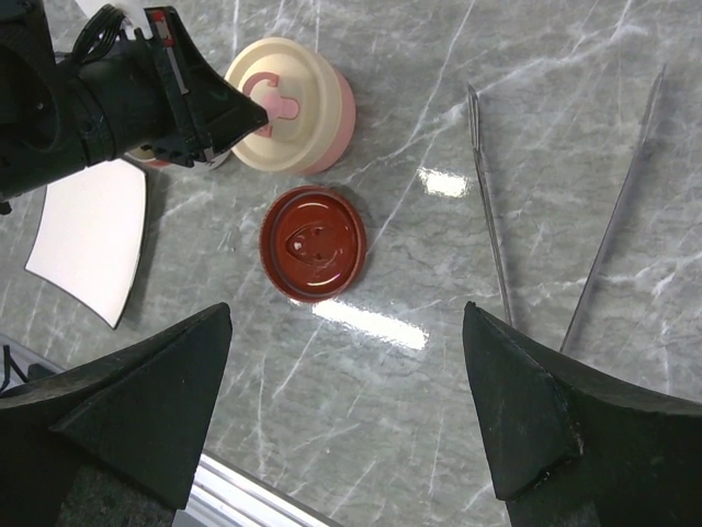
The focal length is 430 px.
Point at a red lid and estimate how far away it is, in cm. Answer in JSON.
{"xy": [313, 233], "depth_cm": 44.1}
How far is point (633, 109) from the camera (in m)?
0.33
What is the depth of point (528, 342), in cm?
10.8
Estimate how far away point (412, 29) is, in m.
0.40
